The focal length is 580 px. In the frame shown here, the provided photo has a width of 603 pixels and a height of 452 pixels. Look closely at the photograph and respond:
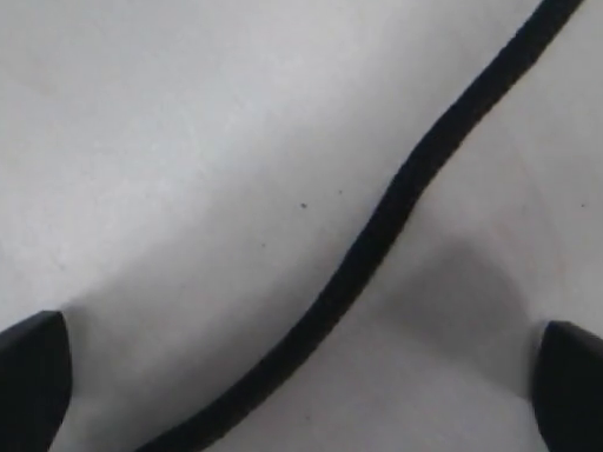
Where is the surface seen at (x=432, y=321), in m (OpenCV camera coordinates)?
(0.028, 0.020, 0.125)

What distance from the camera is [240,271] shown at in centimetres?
12.4

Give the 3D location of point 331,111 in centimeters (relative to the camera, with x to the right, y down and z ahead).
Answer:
(0.6, -2.4, 12.1)

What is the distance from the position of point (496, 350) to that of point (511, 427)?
17 millimetres

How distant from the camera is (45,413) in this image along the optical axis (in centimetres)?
10.9

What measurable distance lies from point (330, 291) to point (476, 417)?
0.04 meters

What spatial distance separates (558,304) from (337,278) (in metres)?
0.05

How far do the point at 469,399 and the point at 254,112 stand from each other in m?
0.08

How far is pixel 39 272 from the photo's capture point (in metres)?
0.12

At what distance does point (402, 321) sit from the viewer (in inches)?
4.92

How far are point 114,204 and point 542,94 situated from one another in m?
0.09

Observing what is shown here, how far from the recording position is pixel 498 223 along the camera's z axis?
12.3cm

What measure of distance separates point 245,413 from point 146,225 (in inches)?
1.77

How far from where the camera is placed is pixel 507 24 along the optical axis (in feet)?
0.39

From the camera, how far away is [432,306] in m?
0.12

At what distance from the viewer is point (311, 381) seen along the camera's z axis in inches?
4.96

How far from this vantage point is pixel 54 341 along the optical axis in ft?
0.37

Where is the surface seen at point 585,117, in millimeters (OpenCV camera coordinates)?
(59, -23, 122)
